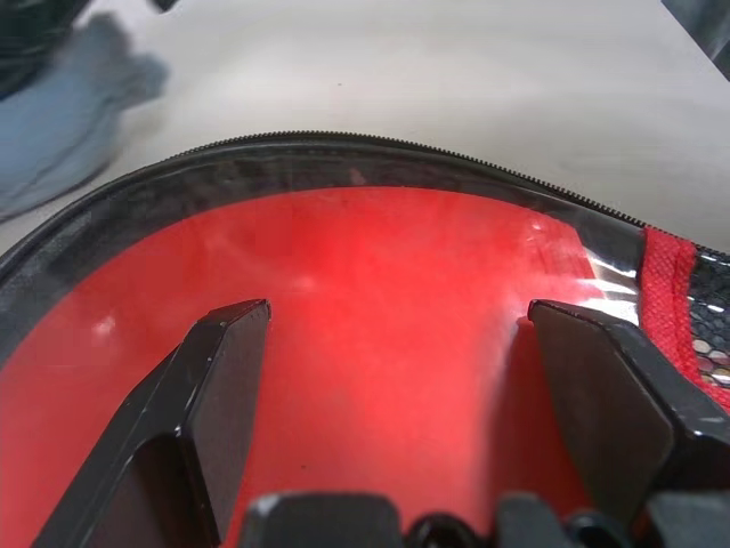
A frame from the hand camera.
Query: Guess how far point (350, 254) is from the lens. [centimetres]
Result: roughly 12.1 centimetres
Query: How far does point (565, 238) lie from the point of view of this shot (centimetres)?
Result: roughly 12.1 centimetres
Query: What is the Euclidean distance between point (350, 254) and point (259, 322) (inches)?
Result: roughly 1.3 inches
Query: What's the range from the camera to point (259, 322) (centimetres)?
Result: roughly 10.1 centimetres
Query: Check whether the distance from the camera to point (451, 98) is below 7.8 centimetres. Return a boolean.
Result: false
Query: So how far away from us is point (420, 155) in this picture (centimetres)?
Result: roughly 13.8 centimetres
